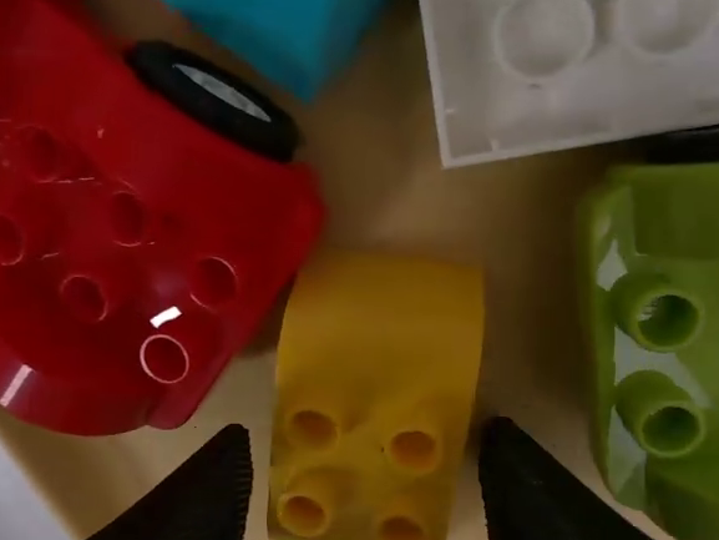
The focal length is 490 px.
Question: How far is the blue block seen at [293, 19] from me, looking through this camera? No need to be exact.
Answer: ~6 cm

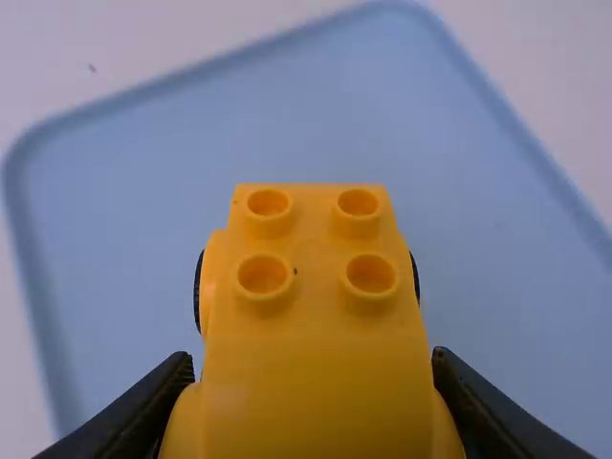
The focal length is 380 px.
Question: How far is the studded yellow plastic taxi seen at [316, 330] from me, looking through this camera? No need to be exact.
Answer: ~6 cm

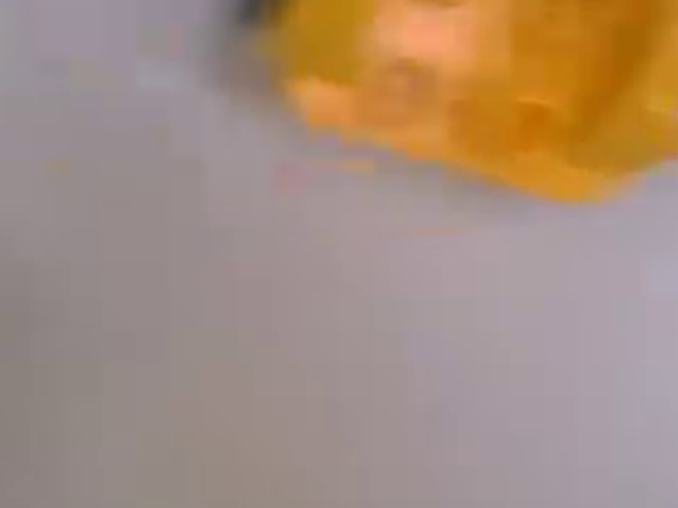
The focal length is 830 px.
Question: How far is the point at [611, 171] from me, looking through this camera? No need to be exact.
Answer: ~13 cm

